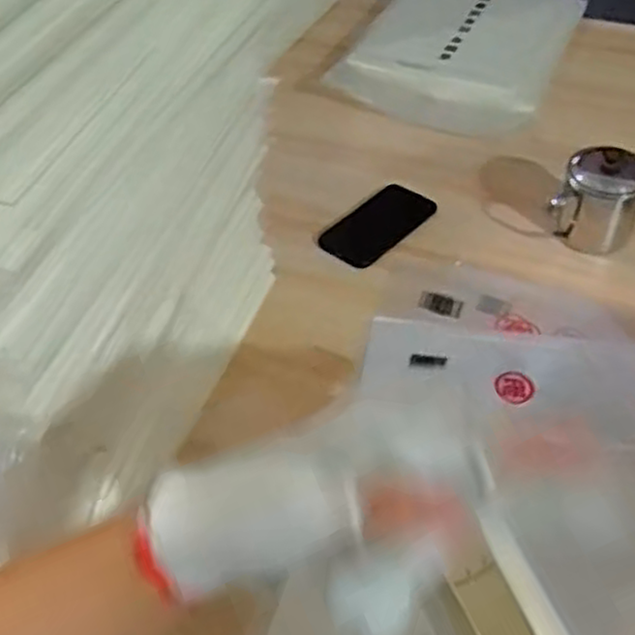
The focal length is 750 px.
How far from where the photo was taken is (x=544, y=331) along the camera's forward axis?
79.1 centimetres

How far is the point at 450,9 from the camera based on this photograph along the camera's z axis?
1.20 meters

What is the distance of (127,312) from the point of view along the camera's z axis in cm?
49.5

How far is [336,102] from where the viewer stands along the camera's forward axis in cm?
107.4

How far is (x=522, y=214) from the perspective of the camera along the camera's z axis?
91.9 cm

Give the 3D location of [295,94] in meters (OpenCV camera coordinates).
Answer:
(-0.032, -0.327, 1.097)

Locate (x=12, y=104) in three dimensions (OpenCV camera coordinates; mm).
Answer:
(-121, -85, 297)

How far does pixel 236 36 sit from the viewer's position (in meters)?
0.52

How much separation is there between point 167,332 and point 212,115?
17.0cm

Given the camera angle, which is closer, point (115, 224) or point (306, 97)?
point (115, 224)

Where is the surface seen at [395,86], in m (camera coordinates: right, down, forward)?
(0.113, -0.334, 1.081)

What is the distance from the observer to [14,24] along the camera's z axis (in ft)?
0.90

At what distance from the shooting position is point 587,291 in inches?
32.66

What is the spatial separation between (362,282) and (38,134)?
563mm

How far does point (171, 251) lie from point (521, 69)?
758mm

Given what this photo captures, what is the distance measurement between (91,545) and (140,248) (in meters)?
0.22

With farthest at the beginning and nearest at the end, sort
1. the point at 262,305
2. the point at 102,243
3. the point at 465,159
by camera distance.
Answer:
the point at 465,159 → the point at 262,305 → the point at 102,243

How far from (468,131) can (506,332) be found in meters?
0.36

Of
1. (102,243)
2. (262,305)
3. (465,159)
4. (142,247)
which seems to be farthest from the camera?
(465,159)

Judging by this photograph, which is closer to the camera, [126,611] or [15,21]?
[15,21]

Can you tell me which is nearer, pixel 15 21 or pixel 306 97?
pixel 15 21

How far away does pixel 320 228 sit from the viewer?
91.3 cm

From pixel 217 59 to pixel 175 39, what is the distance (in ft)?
0.25
